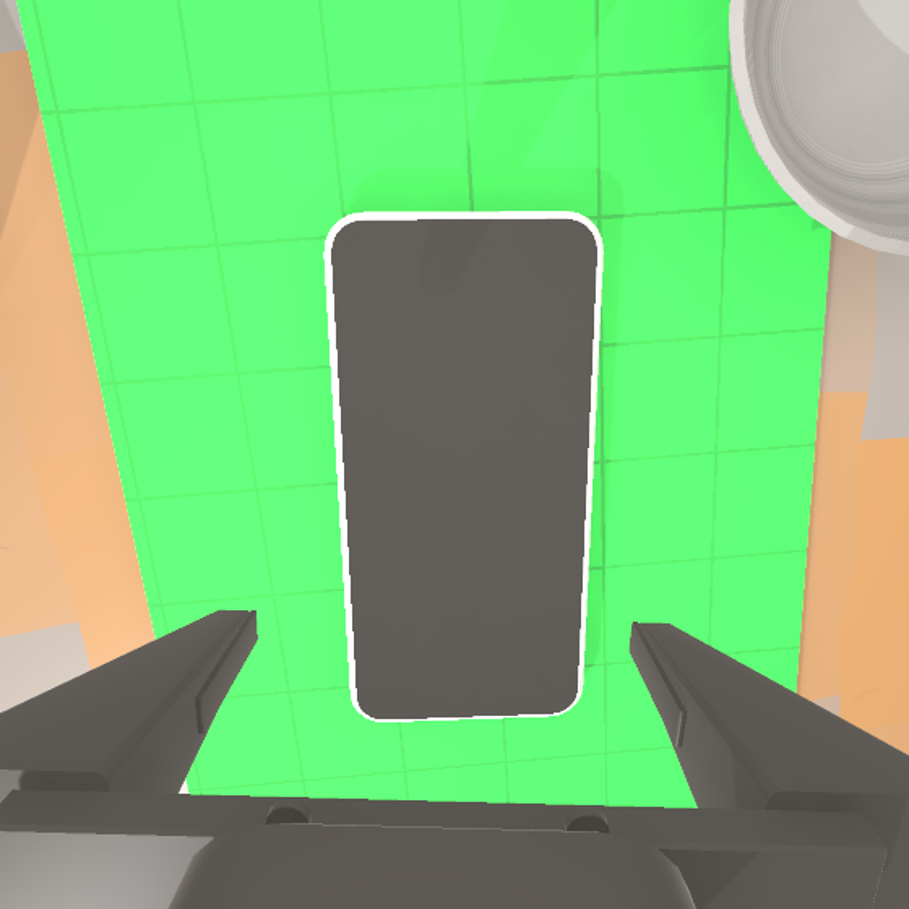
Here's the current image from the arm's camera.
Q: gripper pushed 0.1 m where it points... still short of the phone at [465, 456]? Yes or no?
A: no
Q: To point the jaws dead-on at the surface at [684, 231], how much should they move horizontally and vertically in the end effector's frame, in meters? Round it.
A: right: 0.06 m, up: 0.09 m
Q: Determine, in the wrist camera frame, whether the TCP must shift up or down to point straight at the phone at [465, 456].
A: up
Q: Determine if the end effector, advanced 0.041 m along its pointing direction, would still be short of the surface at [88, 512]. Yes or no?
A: yes
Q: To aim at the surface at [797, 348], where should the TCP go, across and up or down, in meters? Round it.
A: right: 0.10 m, up: 0.05 m
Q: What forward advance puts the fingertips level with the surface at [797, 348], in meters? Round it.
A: 0.06 m
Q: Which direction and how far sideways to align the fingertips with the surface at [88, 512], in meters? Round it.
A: left: 0.10 m
